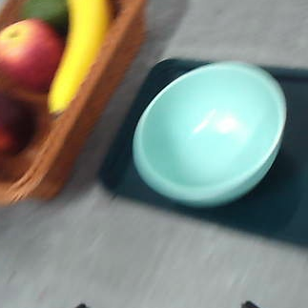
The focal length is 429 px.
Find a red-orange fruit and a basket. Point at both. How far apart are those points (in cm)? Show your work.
Red-orange fruit: at (27, 51), depth ≈ 44.5 cm
Basket: at (36, 173), depth ≈ 38.2 cm
Difference across the image ≈ 13.4 cm
Depth difference = 44.5 - 38.2 = 6.3 cm
Distance = sqrt(difference across the image^2 + depth difference^2) = sqrt(13.4^2 + 6.3^2) = 14.8 cm
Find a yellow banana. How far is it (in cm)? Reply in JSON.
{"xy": [81, 35], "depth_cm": 43.6}
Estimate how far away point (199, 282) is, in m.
0.35
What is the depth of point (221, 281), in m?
0.34
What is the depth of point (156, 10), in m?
0.51
